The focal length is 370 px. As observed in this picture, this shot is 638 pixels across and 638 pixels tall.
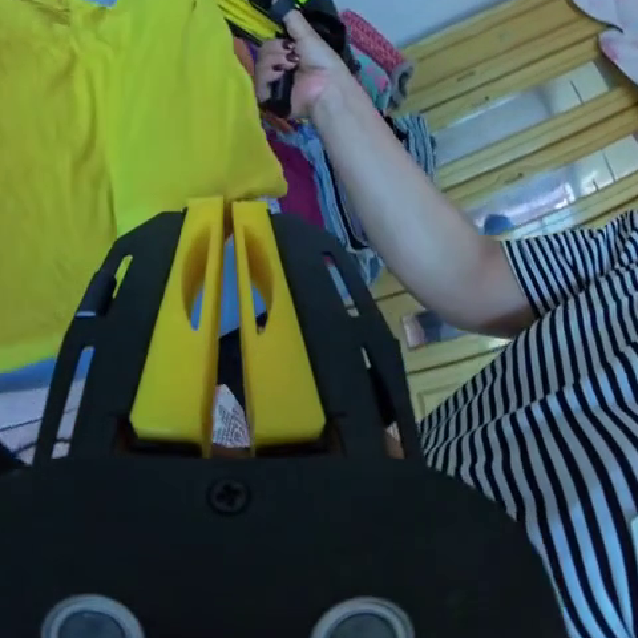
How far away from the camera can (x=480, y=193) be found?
2.418 m

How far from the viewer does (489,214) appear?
2.452 metres

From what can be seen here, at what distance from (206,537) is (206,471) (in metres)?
0.011

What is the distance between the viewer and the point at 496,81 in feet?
7.095

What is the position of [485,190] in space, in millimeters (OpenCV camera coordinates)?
(1191, -804, 2404)

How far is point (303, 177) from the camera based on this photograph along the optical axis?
1382 mm

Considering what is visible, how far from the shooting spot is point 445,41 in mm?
2224

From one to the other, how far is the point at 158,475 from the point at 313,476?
0.024 m

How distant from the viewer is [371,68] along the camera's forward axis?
1660 mm

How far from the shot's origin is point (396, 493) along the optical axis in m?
0.061

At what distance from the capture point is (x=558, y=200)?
226.4 centimetres

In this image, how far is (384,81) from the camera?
1.668 metres

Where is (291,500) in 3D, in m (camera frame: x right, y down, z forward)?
(-0.003, 0.029, 0.058)

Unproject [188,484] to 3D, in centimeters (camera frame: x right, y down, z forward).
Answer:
(-1.9, 2.7, 5.6)
